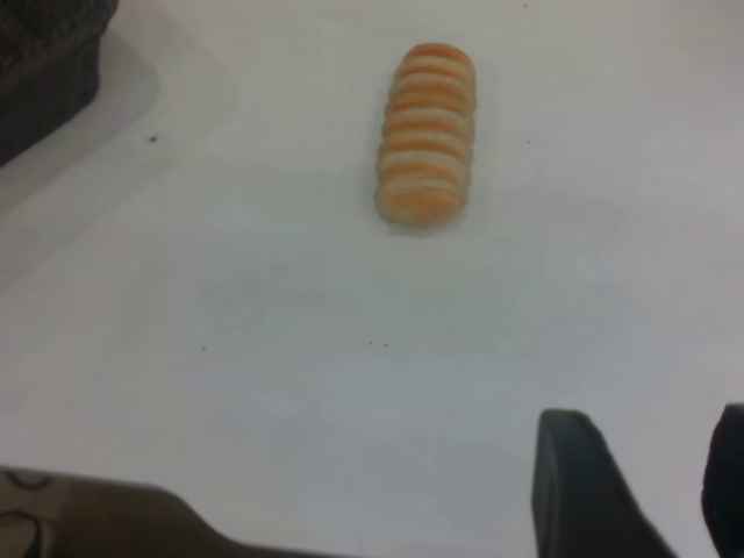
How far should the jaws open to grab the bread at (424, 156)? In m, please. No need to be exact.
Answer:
0.06 metres.
